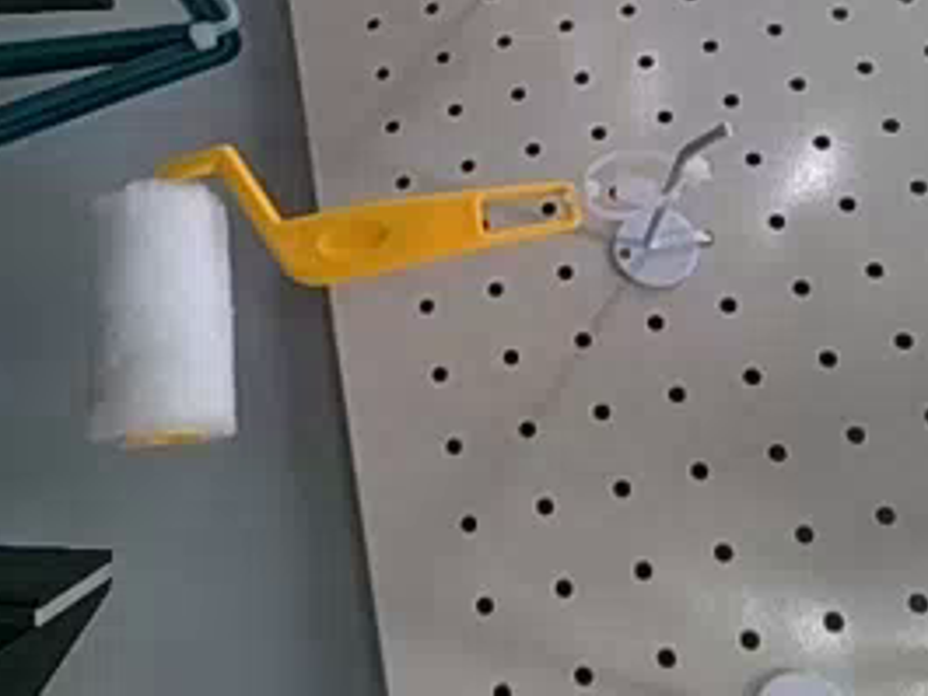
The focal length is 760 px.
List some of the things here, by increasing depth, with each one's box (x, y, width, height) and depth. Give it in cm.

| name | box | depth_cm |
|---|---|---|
| yellow paint roller | [91, 147, 490, 301] | 22.3 |
| metal pegboard hook | [613, 122, 119, 165] | 30.2 |

